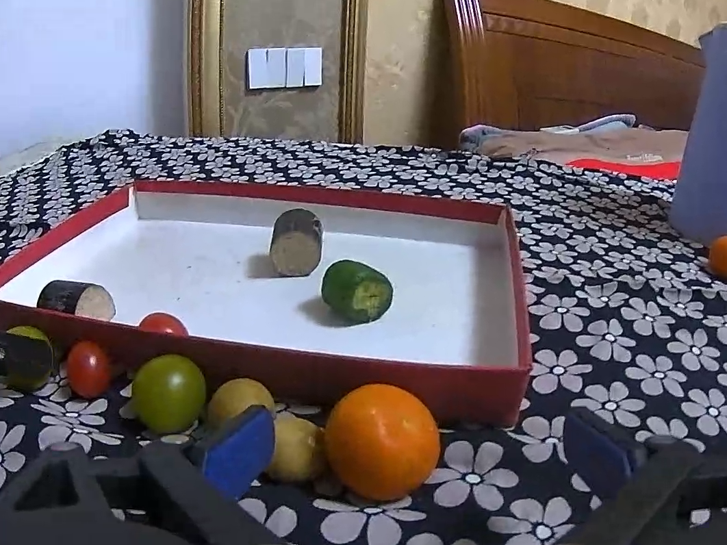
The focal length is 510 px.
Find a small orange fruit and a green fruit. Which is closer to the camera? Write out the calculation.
Small orange fruit: pixel (380, 430), depth ≈ 17.1 cm
Green fruit: pixel (167, 387), depth ≈ 19.1 cm
Comparison: 17.1 < 19.1
Closer: small orange fruit
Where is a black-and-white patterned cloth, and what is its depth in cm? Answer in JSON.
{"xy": [639, 337], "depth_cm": 28.4}
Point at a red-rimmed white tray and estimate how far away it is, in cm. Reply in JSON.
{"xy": [179, 248], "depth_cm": 35.4}
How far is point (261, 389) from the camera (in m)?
0.200
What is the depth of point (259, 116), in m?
1.063
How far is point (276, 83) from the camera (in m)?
1.046
